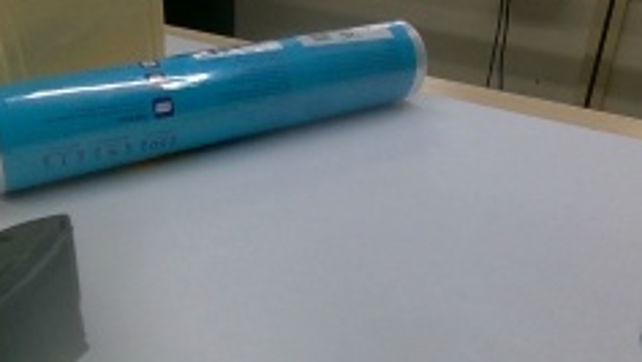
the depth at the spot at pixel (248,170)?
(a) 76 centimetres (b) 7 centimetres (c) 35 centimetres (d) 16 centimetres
(c) 35 centimetres
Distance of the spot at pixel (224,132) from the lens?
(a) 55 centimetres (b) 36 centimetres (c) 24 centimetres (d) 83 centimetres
(b) 36 centimetres
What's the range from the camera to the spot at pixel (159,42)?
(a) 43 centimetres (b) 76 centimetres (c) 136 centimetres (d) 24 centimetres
(a) 43 centimetres
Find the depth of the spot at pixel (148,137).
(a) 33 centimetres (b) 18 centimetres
(a) 33 centimetres
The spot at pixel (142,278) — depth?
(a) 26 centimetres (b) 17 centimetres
(a) 26 centimetres
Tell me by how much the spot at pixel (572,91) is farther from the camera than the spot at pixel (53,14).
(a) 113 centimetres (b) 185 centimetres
(a) 113 centimetres
